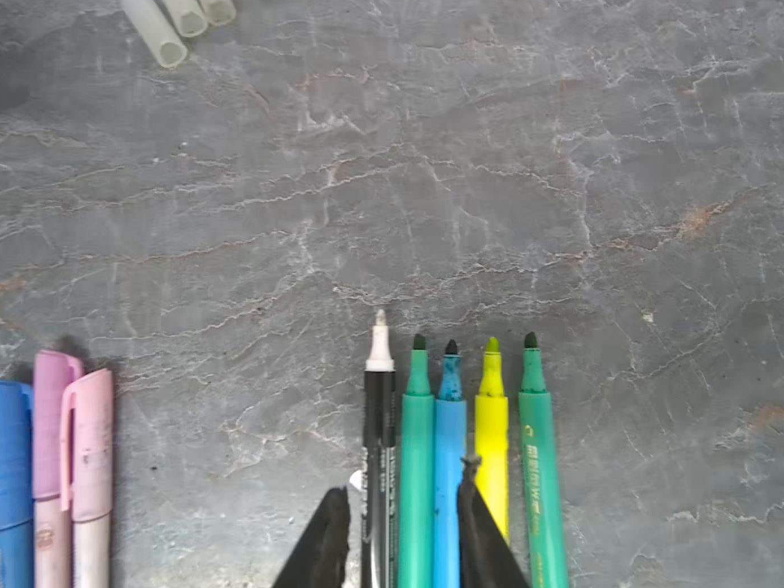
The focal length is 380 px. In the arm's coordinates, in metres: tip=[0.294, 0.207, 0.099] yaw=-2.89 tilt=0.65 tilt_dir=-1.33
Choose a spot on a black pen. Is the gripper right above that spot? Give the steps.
Black pen: pixel (380, 427)
Going straight down, the gripper lands at: (394, 445)
Error right in the picture ≈ -0.006 m
Error up in the picture ≈ 0.008 m
Picture right, in the arm's axes = (cos(yaw), sin(yaw)) = (cos(-2.89), sin(-2.89)) = (-0.969, -0.249)
Picture up, in the arm's axes = (-sin(yaw), cos(yaw)) = (0.249, -0.969)
Move = error right × picture right + error up × picture up = -0.006 × (-0.969, -0.249) + 0.008 × (0.249, -0.969) = (0.008, -0.006) m
New position = tip + move = (0.294, 0.207) + (0.008, -0.006) = (0.302, 0.201) m
Length of the move = √(0.008² + (-0.006)²) = 0.010 m
Lined up (within 0.02 m)? 0.010 < 0.02, so yes
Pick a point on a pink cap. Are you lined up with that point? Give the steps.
Pink cap: pixel (87, 420)
Going straight down, the gripper lands at: (394, 445)
Error right in the picture ≈ -0.131 m
Error up in the picture ≈ 0.011 m
Picture right, in the arm's axes = (cos(yaw), sin(yaw)) = (cos(-2.89), sin(-2.89)) = (-0.969, -0.249)
Picture up, in the arm's axes = (-sin(yaw), cos(yaw)) = (0.249, -0.969)
Move = error right × picture right + error up × picture up = -0.131 × (-0.969, -0.249) + 0.011 × (0.249, -0.969) = (0.130, 0.022) m
New position = tip + move = (0.294, 0.207) + (0.130, 0.022) = (0.424, 0.229) m
Length of the move = √(0.130² + 0.022²) = 0.132 m
Lined up (within 0.02 m)? 0.132 ≥ 0.02, so no
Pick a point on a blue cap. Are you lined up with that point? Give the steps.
Blue cap: pixel (8, 394)
Going straight down, the gripper lands at: (394, 445)
Error right in the picture ≈ -0.167 m
Error up in the picture ≈ 0.021 m
Picture right, in the arm's axes = (cos(yaw), sin(yaw)) = (cos(-2.89), sin(-2.89)) = (-0.969, -0.249)
Picture up, in the arm's axes = (-sin(yaw), cos(yaw)) = (0.249, -0.969)
Move = error right × picture right + error up × picture up = -0.167 × (-0.969, -0.249) + 0.021 × (0.249, -0.969) = (0.167, 0.021) m
New position = tip + move = (0.294, 0.207) + (0.167, 0.021) = (0.461, 0.228) m
Length of the move = √(0.167² + 0.021²) = 0.168 m
Lined up (within 0.02 m)? 0.168 ≥ 0.02, so no
